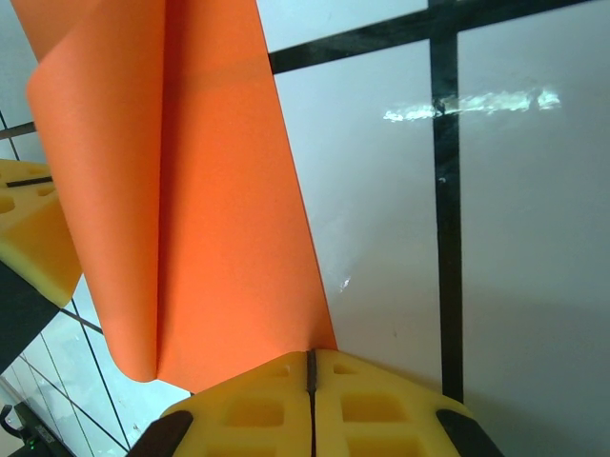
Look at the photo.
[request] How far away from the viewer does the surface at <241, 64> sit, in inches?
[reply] 3.0 in
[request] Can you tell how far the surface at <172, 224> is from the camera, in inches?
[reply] 4.3 in
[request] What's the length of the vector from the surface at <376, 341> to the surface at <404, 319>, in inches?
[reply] 0.4 in
